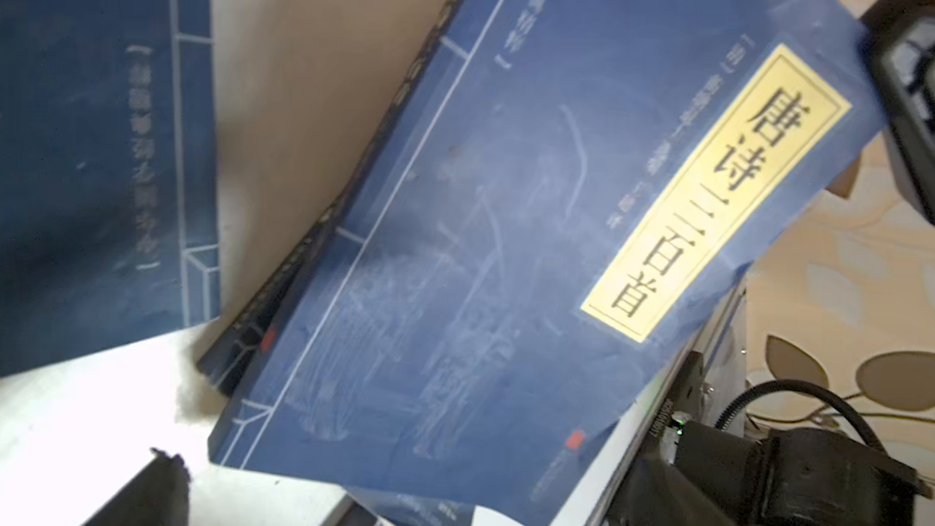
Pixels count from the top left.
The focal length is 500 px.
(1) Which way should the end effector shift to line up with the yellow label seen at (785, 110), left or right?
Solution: Right, that's it.
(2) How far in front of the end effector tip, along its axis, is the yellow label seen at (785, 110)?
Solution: Roughly 9.1 centimetres.
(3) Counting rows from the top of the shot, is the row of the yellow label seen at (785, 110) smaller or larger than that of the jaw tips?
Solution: The row number is smaller for the yellow label seen at (785, 110).
